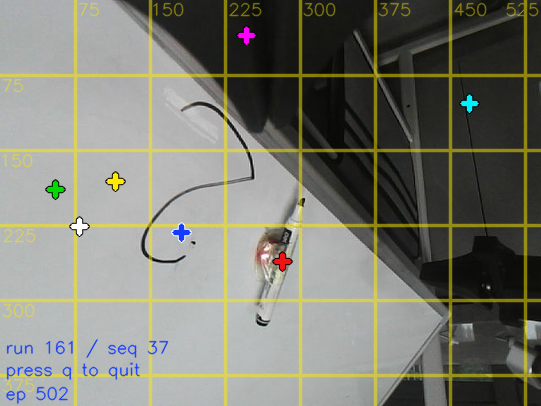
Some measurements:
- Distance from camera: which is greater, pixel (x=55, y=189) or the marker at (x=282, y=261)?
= marker at (x=282, y=261)
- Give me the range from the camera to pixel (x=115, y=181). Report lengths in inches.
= 10.8
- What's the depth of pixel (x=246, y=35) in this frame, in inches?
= 2.8
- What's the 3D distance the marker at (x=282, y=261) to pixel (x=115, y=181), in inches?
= 6.7
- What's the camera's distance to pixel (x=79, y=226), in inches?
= 10.8
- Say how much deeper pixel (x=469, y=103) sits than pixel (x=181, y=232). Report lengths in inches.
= 30.2
